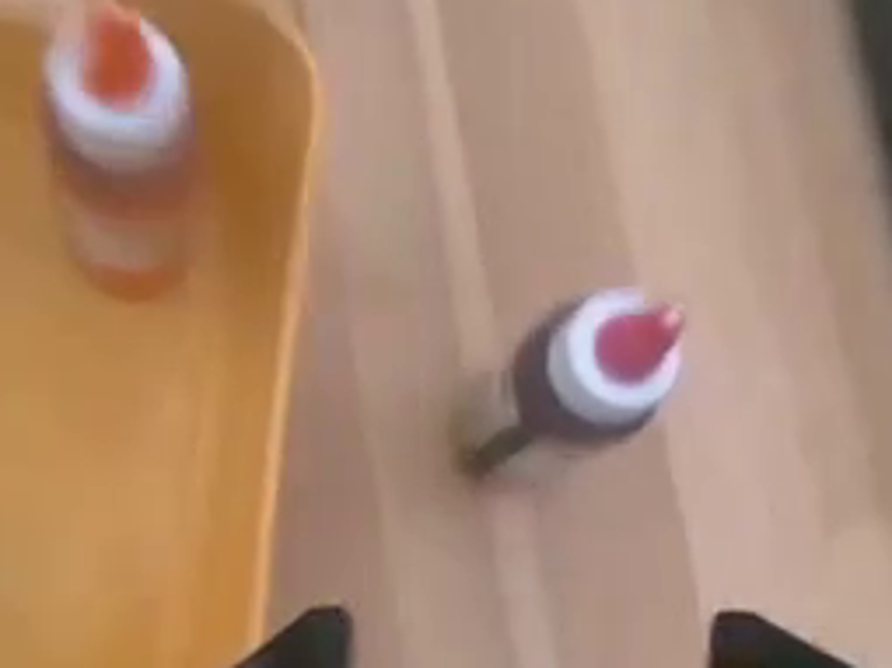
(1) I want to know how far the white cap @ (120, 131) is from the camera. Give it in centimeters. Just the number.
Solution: 23.7
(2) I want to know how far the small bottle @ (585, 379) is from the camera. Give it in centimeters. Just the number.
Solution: 25.3
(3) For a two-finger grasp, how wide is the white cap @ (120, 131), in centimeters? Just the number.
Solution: 2.8
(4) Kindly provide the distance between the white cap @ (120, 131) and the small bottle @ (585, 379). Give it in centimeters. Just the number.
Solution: 11.3
